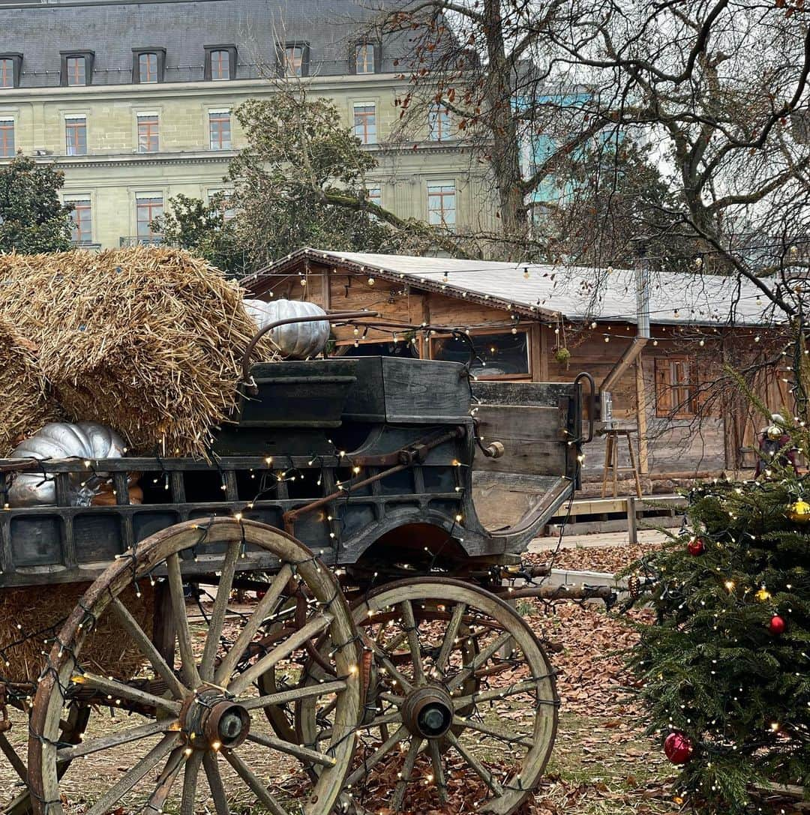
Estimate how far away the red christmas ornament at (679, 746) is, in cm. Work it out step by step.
Endpoints: (678, 731), (678, 765)
Physical size: about 15.0 cm
Size in the image = 765 - 731 = 34 px
Focal length: about 1090 px
Depth = focal length * physical size / size in the image = 1090 * 15.0 / 34 = 480.9 cm
